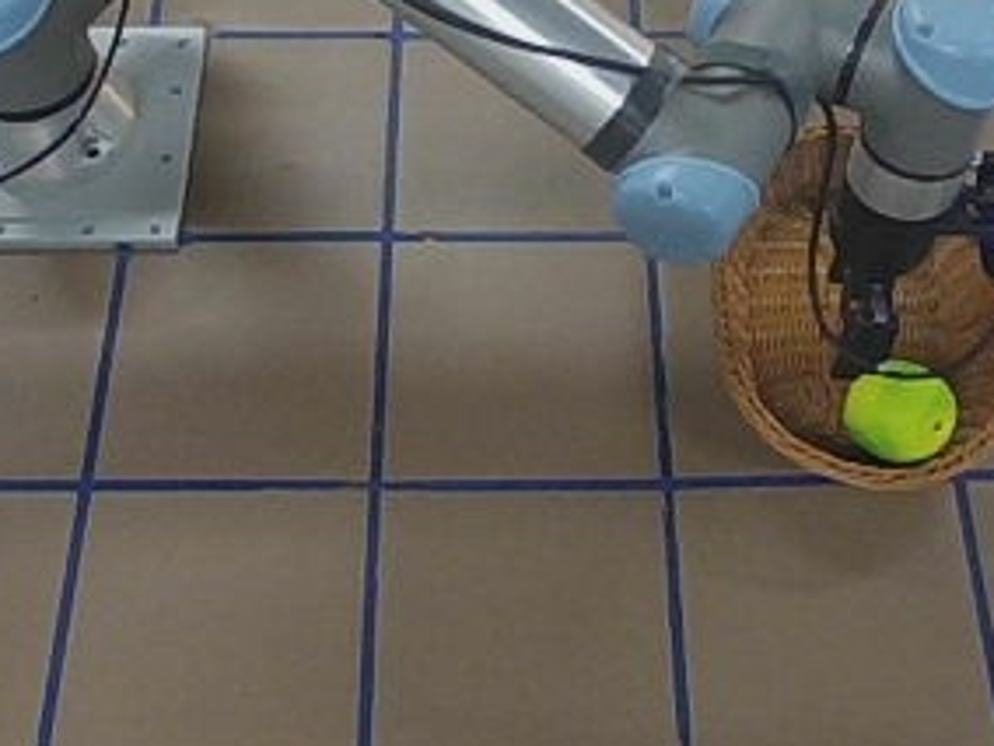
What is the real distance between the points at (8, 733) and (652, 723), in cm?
48.2
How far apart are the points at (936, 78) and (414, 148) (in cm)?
58.8
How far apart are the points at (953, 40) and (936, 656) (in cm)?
49.9
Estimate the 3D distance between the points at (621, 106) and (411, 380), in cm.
45.3
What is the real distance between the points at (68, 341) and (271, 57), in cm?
35.2
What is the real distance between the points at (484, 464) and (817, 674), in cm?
30.8
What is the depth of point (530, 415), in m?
1.093
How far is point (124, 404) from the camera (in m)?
1.099
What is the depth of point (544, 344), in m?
1.128
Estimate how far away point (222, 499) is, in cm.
105.8
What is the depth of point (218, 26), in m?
1.302
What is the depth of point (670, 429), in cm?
108.8
